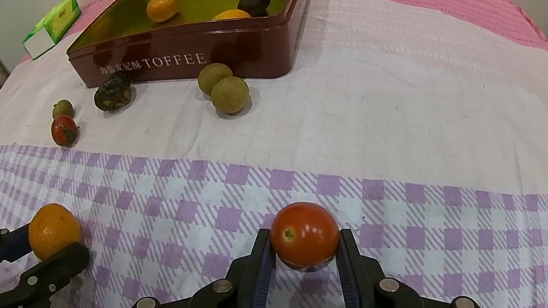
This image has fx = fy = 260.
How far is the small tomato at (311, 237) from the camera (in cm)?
10.9
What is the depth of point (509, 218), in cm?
12.9
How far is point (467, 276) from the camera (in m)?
0.116
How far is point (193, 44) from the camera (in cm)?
15.5
